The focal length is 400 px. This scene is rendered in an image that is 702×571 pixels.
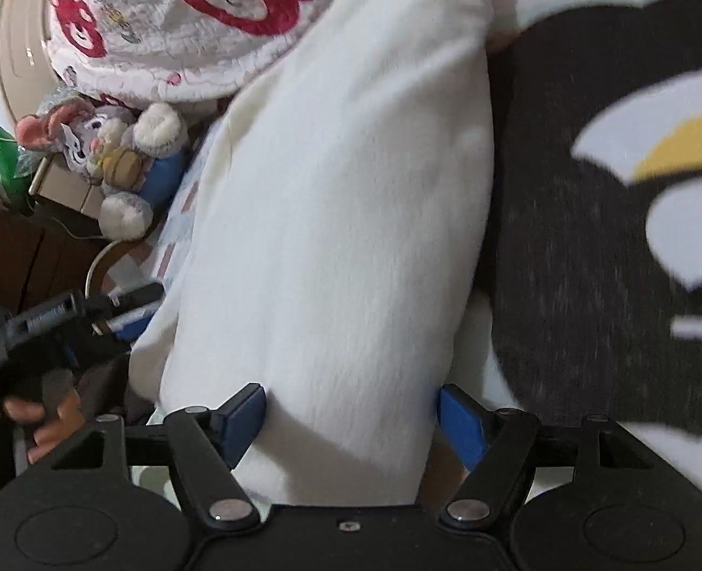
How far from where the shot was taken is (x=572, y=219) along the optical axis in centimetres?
16.1

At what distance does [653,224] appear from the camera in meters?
0.130

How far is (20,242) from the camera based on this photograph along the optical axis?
62.7 cm

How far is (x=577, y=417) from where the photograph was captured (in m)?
0.130

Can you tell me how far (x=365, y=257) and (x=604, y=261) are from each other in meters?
0.101

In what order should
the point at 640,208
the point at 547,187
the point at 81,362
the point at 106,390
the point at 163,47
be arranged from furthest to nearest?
the point at 163,47 > the point at 106,390 > the point at 81,362 > the point at 547,187 > the point at 640,208

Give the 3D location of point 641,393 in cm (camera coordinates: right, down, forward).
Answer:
(10.5, 3.8, 11.5)

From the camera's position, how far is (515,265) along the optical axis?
0.579 feet

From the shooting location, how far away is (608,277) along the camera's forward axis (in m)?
0.140

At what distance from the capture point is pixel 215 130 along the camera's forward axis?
2.615ft

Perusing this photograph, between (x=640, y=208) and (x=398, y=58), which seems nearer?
(x=640, y=208)

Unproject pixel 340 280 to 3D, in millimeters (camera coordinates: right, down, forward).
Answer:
(-4, -2, 164)

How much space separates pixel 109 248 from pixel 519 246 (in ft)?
2.718

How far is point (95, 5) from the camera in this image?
0.525 m

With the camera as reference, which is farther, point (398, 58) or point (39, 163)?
point (39, 163)

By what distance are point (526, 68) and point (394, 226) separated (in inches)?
5.89

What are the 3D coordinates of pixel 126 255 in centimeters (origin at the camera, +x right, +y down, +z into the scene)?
(-48.4, -6.9, 78.0)

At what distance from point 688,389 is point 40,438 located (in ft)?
1.310

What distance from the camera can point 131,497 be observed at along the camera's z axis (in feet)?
0.176

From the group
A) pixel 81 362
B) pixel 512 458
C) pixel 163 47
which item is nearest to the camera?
pixel 512 458

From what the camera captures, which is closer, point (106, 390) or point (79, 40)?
point (106, 390)

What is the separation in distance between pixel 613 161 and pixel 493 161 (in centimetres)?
6.9

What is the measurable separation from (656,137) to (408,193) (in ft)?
0.401
